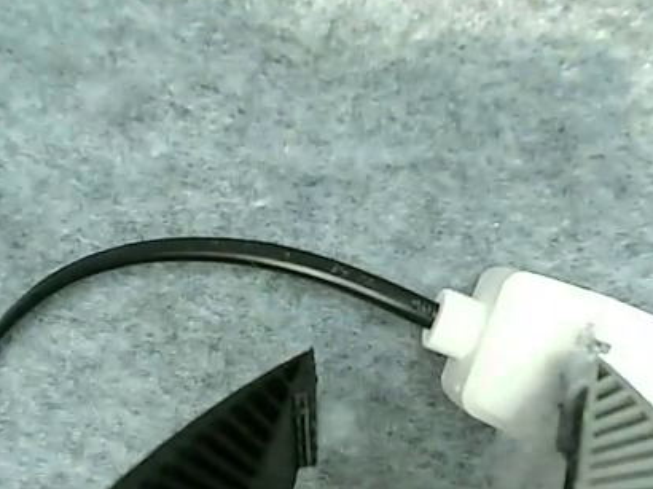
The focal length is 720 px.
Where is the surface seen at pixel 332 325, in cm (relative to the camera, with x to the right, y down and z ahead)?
(0.1, 1.7, 15.2)

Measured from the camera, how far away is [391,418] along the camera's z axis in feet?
0.543

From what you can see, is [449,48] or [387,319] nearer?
[449,48]

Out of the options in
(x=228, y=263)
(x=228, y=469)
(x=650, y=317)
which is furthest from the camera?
(x=228, y=263)

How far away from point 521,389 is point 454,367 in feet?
0.044

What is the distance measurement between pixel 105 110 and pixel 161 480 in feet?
0.220

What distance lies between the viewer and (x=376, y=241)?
138mm

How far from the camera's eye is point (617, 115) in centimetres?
11.8

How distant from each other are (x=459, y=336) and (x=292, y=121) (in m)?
0.048

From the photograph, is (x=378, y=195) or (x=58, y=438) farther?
(x=58, y=438)

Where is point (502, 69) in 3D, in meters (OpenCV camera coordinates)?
(0.028, -0.028, 0.117)

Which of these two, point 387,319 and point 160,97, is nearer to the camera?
point 160,97

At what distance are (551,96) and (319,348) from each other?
0.072 meters

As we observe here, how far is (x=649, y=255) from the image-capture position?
0.435ft

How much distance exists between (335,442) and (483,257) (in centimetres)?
6.4

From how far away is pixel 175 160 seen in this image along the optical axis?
134mm

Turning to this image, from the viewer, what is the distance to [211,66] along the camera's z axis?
0.123m

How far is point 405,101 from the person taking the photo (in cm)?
12.2

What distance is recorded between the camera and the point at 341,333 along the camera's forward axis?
0.501ft

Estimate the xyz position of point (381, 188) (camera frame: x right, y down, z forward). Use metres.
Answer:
(0.010, -0.010, 0.132)

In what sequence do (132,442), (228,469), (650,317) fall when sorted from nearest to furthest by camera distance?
(228,469) < (650,317) < (132,442)

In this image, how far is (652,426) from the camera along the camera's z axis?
10.1 centimetres

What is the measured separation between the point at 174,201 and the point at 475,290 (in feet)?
0.198
